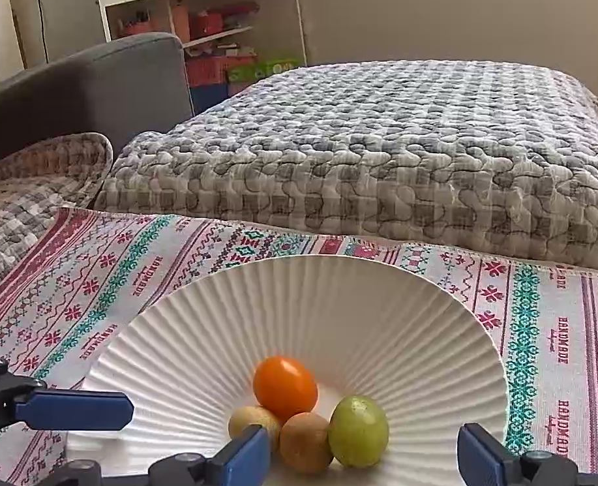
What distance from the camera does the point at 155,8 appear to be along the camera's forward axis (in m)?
1.484

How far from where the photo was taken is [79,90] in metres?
0.526

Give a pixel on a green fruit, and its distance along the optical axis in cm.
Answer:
(359, 431), 19.0 cm

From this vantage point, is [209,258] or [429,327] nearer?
[429,327]

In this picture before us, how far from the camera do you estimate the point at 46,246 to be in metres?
0.448

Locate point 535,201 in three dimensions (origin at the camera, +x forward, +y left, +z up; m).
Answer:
(0.337, -0.177, 0.036)

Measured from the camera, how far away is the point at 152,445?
21.6 centimetres

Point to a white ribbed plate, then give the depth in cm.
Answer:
[400,322], 25.4 cm

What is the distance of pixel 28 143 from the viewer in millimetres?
632

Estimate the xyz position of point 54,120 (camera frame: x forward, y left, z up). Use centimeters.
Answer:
(57.7, 32.8, 17.3)

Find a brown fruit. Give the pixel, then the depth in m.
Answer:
(306, 443), 0.201 m

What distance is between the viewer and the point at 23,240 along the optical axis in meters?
0.459

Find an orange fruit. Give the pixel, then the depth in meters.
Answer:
[284,387], 0.226 meters

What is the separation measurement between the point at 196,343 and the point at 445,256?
7.13 inches

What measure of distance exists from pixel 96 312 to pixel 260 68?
1.562 m

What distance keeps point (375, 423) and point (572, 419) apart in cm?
10.9

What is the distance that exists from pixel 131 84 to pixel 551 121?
1.601 ft

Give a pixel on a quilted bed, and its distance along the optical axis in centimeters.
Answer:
(407, 152), 39.1 centimeters

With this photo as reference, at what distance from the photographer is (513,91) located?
0.545 metres

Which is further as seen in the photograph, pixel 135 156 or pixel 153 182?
pixel 135 156

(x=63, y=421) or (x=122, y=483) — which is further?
(x=63, y=421)

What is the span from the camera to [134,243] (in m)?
0.402

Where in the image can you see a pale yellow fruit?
(250, 417)
